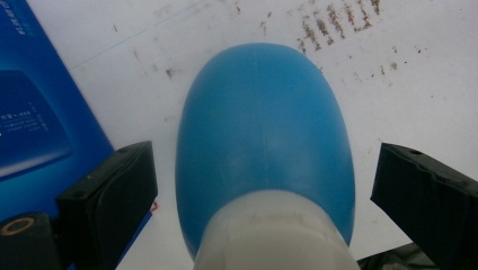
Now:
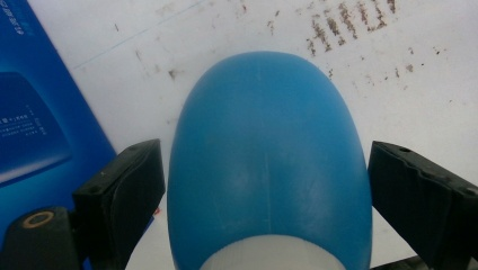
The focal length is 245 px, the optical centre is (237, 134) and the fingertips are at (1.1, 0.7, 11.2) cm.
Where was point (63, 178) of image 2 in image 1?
[64, 173]
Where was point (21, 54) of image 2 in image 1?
[23, 53]
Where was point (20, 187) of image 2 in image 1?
[24, 180]
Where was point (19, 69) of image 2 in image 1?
[21, 67]
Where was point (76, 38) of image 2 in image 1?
[75, 39]
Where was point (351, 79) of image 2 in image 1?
[340, 76]
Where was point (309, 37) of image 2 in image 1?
[300, 37]
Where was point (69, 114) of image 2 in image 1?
[69, 111]
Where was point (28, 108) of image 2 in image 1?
[31, 105]
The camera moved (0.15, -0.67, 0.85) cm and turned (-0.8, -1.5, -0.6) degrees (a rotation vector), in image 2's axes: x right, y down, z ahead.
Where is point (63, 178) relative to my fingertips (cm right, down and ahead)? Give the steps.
In image 1: (64, 173)
Lens distortion: small
Corrected for the turn = (64, 173) rotated by (0.8, 1.5, 0.6) degrees = (73, 167)
Disparity in y = 167 - 178 = -11 px
Pixels from centre = 167 - 134 = 33 px
Depth = (focal length × move down - pixels from centre × move ahead) / disparity = (245 × (-0.67) - 33 × 0.85) / (-11) = (-164.15 - 28.05) / (-11) = -192.2 / (-11) = 17.5 cm
Right of the camera ≈ -12.6 cm
Down from the camera ≈ 3.2 cm
Offset = (right, down, depth) - fingertips = (-12.6, 3.2, 17.5) - (1.1, 0.7, 11.2) = (-13.7, 2.5, 6.3) cm
Between the fingers? no
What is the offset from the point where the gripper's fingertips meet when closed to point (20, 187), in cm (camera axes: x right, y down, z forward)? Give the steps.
In image 1: (24, 180)
Lens distortion: small
Corrected for the turn = (24, 180) rotated by (0.8, 1.5, 0.6) degrees = (35, 173)
Disparity in x = 35 - 20 = 15 px
Pixels from centre = 35 - 237 = -202 px
Depth = (focal length × move right - pixels from centre × move ahead) / disparity = (245 × 0.15 - (-202) × 0.85) / 15 = (36.75 - (-171.7)) / 15 = 208.45 / 15 = 13.9 cm
Right of the camera ≈ -12.5 cm
Down from the camera ≈ 3.0 cm
Offset = (right, down, depth) - fingertips = (-12.5, 3.0, 13.9) - (1.1, 0.7, 11.2) = (-13.6, 2.3, 2.7) cm
Between the fingers? no
